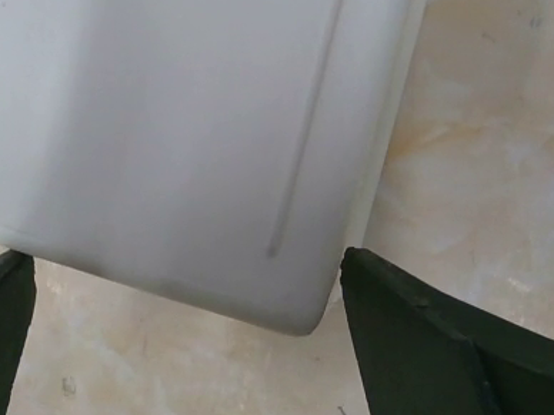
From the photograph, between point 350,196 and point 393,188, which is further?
point 393,188

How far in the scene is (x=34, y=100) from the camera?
0.343ft

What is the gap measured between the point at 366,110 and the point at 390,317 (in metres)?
0.044

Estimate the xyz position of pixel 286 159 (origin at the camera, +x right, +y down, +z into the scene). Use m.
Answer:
(0.001, -0.009, 0.102)

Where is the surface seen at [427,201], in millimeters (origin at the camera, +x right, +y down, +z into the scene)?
(49, -2, 193)

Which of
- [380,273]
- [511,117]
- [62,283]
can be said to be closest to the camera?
[380,273]

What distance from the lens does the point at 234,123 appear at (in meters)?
0.102

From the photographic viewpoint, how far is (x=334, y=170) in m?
0.103

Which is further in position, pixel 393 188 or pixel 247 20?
pixel 393 188

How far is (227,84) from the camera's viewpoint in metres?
0.102

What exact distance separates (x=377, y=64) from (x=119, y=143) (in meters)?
0.050

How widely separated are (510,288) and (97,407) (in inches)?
6.06

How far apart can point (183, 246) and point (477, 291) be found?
122 millimetres

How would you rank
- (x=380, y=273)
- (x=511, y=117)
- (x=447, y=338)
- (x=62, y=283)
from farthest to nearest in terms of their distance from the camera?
1. (x=62, y=283)
2. (x=511, y=117)
3. (x=380, y=273)
4. (x=447, y=338)

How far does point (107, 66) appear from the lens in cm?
10.3

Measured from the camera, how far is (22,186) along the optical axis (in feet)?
0.350

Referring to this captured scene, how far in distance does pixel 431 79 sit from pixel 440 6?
0.079 feet

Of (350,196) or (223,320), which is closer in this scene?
(350,196)

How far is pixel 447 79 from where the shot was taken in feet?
0.623

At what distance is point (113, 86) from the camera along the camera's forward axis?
10.3 centimetres

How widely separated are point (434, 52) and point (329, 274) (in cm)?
11.4

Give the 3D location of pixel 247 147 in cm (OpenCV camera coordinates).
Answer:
(-0.5, -1.1, 10.2)

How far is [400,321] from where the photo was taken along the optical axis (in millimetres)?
114
